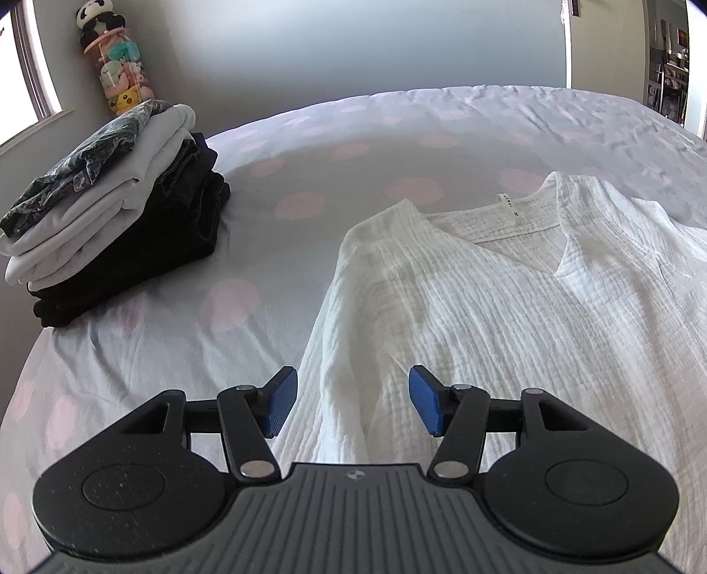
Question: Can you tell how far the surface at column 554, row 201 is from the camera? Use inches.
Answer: 13.0 inches

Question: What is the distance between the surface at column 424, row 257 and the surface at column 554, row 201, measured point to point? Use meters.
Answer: 0.196 meters

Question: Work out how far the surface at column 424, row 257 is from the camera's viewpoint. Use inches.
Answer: 11.6 inches

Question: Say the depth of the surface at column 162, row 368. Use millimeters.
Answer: 268 millimeters

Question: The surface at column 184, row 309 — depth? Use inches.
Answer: 12.5 inches

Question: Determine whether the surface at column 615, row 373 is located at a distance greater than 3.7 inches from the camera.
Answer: yes

